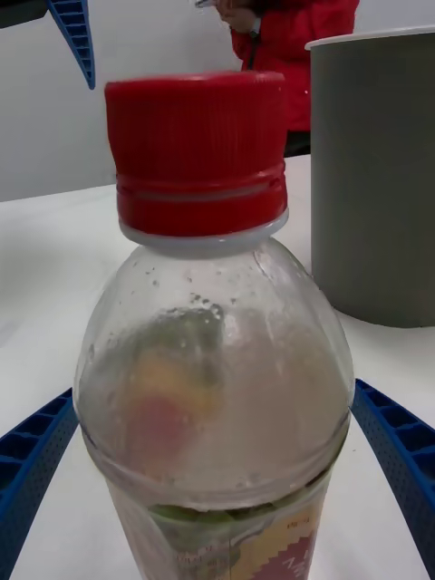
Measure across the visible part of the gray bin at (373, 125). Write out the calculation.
Actual size ≈ 22.4 cm
Opposite edges: (372, 37), (372, 322)
Apparent size = 322 − 37 = 285 px
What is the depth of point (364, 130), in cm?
25.2
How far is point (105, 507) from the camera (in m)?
0.194
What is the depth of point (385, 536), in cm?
17.9
